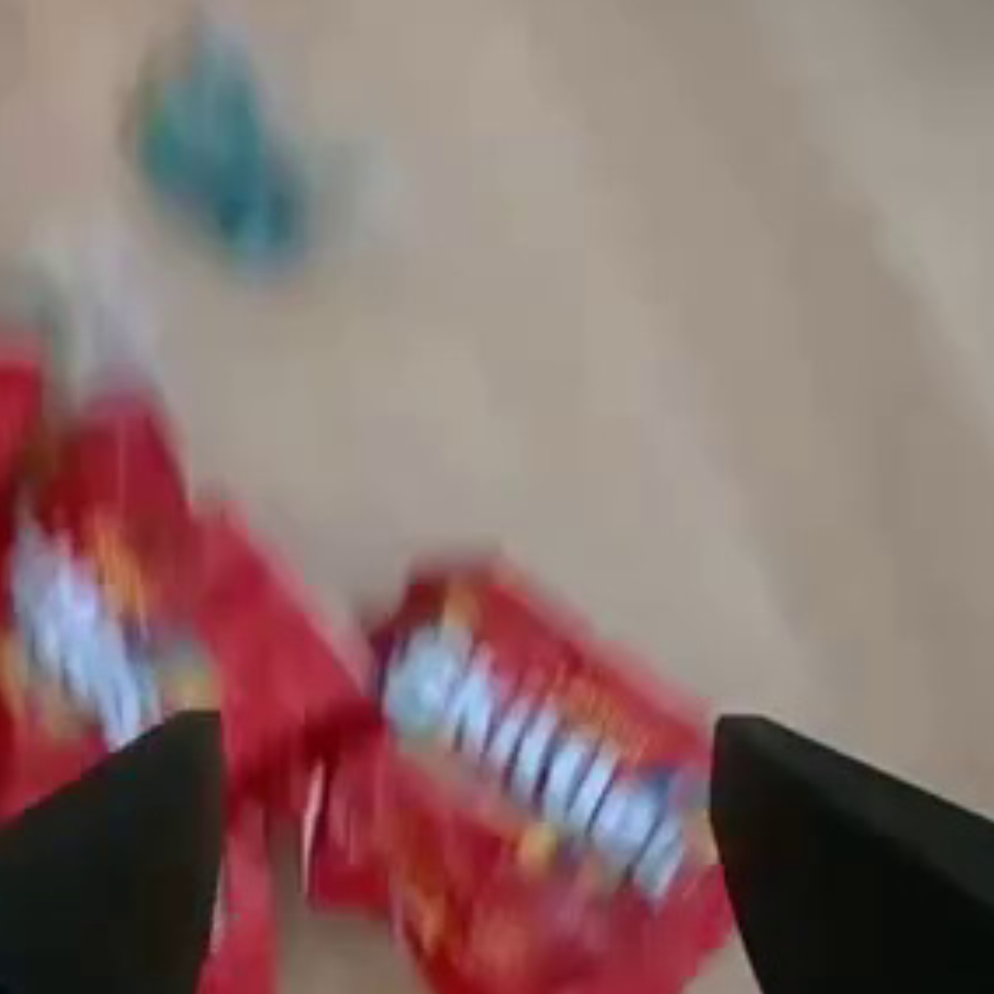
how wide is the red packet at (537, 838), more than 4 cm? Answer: yes
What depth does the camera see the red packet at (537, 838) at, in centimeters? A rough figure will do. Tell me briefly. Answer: Relative to the camera, the red packet at (537, 838) sits at a depth of 18 cm.
